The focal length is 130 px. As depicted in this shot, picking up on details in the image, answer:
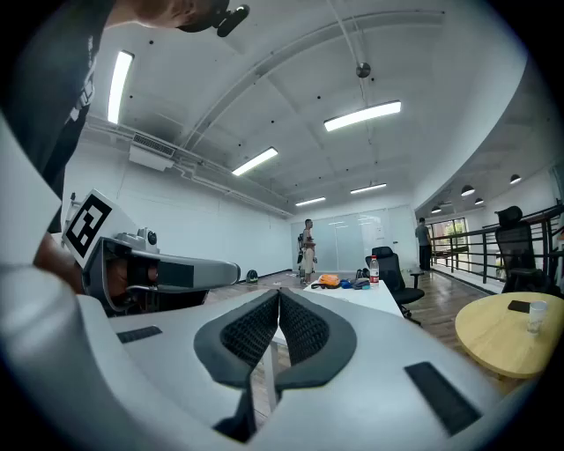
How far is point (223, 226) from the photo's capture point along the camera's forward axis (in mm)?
4003

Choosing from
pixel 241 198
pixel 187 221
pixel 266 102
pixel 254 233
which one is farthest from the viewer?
pixel 254 233

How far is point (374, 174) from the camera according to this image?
4400 mm

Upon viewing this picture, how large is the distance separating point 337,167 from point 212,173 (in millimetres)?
4187

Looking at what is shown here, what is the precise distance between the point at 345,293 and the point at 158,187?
411.2 cm

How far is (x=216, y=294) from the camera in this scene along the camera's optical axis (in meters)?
2.880

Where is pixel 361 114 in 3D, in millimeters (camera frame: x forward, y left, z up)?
(1432, -1188, 1579)

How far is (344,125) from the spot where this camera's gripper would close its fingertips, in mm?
2445

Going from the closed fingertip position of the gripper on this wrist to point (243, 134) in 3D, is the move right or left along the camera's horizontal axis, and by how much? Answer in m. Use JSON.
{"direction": "left", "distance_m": 0.876}

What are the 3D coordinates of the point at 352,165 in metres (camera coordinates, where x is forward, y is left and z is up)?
(4.212, -2.584, 2.093)

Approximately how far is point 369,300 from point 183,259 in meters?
0.893

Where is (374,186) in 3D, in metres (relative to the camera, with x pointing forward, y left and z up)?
(3.814, -3.134, 1.240)

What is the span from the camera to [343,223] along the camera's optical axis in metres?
5.447

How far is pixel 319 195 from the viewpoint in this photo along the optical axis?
621.5 centimetres

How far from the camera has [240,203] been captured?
4.706 metres

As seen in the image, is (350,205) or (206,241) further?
(350,205)

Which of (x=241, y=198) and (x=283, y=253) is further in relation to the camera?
(x=283, y=253)

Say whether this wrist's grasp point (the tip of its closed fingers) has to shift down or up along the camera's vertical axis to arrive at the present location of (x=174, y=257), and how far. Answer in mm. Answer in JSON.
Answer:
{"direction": "up", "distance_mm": 24}

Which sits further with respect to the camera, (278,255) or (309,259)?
(278,255)

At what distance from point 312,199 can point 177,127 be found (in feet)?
15.778

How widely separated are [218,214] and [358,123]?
180.00 inches

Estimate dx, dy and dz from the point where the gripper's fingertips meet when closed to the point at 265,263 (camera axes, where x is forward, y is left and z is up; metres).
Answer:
(5.126, 0.568, -1.580)

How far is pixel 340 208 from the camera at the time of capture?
563.8 centimetres

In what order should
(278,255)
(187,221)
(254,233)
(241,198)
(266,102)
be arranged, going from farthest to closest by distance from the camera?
1. (278,255)
2. (254,233)
3. (241,198)
4. (187,221)
5. (266,102)

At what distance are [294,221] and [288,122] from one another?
4817mm

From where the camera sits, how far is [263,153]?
2390 mm

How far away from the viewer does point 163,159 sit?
82.65 inches
